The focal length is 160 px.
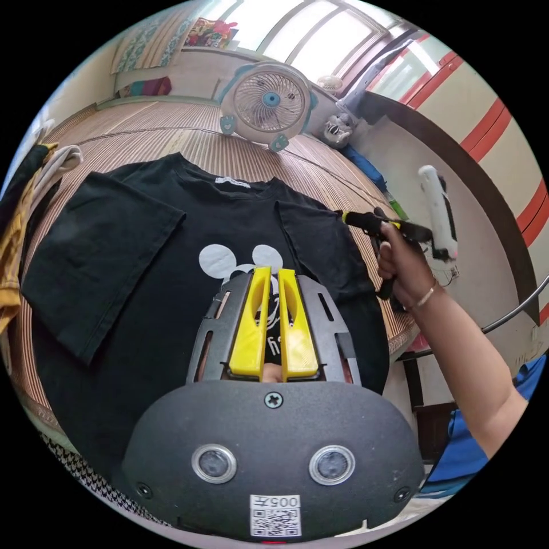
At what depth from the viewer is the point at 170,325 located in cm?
14.4

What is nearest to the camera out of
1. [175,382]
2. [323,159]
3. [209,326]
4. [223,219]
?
[209,326]

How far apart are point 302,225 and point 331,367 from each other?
11.18 inches

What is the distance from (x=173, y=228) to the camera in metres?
0.175

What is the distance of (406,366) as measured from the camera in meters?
1.088

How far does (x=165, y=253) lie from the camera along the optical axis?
168mm

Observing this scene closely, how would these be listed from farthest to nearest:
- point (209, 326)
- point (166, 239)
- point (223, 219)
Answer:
point (223, 219), point (166, 239), point (209, 326)

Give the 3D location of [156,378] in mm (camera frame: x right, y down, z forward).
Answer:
(-118, 101, 112)

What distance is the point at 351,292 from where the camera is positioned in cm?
27.1

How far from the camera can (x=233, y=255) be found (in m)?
0.217

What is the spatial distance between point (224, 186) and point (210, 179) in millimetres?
36

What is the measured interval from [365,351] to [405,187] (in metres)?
1.571

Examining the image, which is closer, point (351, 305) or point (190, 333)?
point (190, 333)

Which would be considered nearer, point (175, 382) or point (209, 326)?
point (209, 326)

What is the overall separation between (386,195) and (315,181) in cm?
119.2

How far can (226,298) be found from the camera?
0.092 m

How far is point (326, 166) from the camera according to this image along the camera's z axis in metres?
0.667

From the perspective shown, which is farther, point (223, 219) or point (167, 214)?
point (223, 219)

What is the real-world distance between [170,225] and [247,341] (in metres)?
0.187

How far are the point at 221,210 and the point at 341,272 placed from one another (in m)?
0.239

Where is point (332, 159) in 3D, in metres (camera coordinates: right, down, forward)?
(0.362, -0.755, 0.840)

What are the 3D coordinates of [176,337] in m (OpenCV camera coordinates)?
(-0.105, 0.064, 0.143)

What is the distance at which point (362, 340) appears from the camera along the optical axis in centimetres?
24.7
